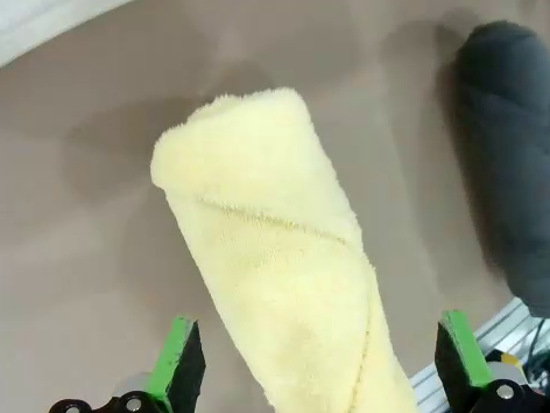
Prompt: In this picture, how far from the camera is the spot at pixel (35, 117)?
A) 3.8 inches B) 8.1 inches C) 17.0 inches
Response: B

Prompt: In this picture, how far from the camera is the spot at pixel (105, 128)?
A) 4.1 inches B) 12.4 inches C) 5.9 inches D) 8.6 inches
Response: D

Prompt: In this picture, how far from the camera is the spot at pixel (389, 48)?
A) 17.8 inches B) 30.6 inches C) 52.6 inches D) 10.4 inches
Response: D

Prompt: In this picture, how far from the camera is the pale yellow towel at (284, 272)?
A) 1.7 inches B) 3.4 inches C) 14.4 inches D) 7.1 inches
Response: D

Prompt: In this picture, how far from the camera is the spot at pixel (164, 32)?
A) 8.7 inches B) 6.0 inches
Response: A

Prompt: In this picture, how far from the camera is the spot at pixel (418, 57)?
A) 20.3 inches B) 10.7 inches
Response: B

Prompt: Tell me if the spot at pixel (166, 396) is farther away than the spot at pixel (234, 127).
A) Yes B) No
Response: B

